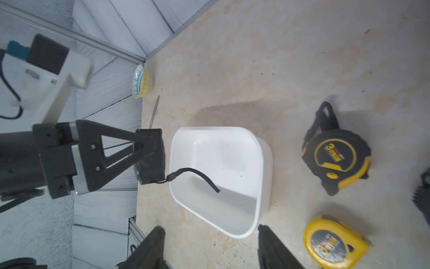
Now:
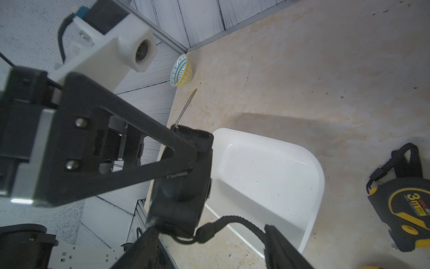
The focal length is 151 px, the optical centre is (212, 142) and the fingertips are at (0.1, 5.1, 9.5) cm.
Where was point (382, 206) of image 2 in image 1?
[311, 162]
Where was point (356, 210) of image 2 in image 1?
[300, 171]
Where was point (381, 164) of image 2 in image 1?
[310, 125]
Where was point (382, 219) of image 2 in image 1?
[314, 173]
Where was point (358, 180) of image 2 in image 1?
[296, 145]
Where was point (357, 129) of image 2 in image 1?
[289, 99]
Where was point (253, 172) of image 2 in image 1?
[218, 162]
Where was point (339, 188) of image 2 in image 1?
[285, 155]
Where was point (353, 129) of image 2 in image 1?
[286, 100]
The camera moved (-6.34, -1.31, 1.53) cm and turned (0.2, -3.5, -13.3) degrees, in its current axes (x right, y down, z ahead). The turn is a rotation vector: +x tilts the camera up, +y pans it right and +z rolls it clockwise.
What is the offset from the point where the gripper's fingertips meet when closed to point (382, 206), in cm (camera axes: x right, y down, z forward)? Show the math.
Match in image 1: (311, 162)
Lens distortion: small
Without the rotation = (311, 162) rotated by (-0.2, 3.5, 13.3) degrees = (317, 188)
Disparity in x = 317 - 382 = -65 px
Pixels from centre = 317 - 212 = 105 px
Depth = (focal length * move right - pixels from centre * move ahead) / disparity = (151 * (-6.34) - 105 * 1.53) / (-65) = (-957.34 - 160.65) / (-65) = -1117.99 / (-65) = 17.2 cm
Right of the camera ~ 19.5 cm
Down from the camera ~ 6.8 cm
Offset = (right, down, depth) - fingertips = (19.5, 6.8, 17.2) - (0.1, 5.1, 9.5) = (19.4, 1.7, 7.7) cm
Between the fingers? no
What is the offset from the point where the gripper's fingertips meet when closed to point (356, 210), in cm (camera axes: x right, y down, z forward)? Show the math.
Match in image 1: (300, 171)
Lens distortion: small
Without the rotation = (300, 171) rotated by (-0.2, 3.5, 13.3) degrees = (303, 194)
Disparity in x = 303 - 356 = -53 px
Pixels from centre = 303 - 212 = 91 px
Depth = (focal length * move right - pixels from centre * move ahead) / disparity = (151 * (-6.34) - 91 * 1.53) / (-53) = (-957.34 - 139.23) / (-53) = -1096.57 / (-53) = 20.7 cm
Right of the camera ~ 19.8 cm
Down from the camera ~ 8.7 cm
Offset = (right, down, depth) - fingertips = (19.8, 8.7, 20.7) - (0.1, 5.1, 9.5) = (19.7, 3.6, 11.2) cm
Between the fingers? no
